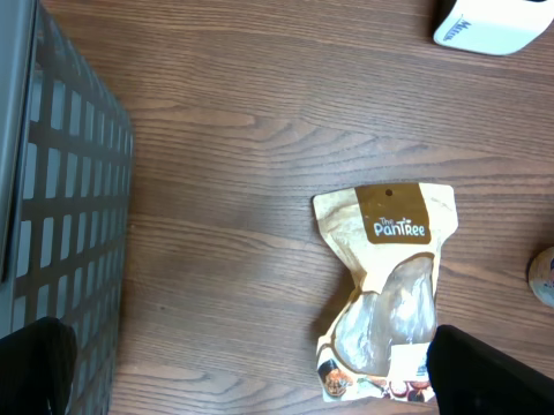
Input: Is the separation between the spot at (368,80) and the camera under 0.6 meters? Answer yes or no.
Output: yes
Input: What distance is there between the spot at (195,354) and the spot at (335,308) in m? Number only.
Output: 0.164
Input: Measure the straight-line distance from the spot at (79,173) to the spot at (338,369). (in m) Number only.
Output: 0.298
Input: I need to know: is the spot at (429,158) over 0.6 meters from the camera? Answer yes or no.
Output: no
